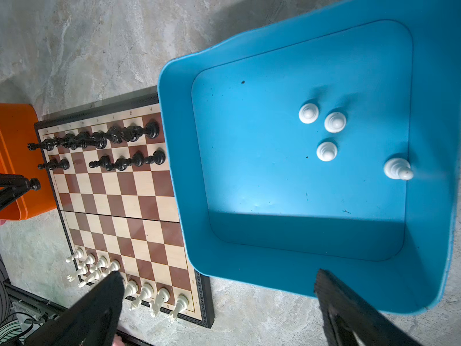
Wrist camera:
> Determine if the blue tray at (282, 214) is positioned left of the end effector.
no
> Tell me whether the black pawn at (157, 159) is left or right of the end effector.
left
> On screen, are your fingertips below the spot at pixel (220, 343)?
no
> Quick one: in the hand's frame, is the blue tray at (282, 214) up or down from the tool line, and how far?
down 4.0 cm
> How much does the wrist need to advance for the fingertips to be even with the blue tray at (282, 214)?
9.8 cm
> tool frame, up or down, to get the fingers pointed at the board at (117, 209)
down
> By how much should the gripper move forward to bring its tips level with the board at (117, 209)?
16.9 cm
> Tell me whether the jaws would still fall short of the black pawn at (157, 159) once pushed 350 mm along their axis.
no
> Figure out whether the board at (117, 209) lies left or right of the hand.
left
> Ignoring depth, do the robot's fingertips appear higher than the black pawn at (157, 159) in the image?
no
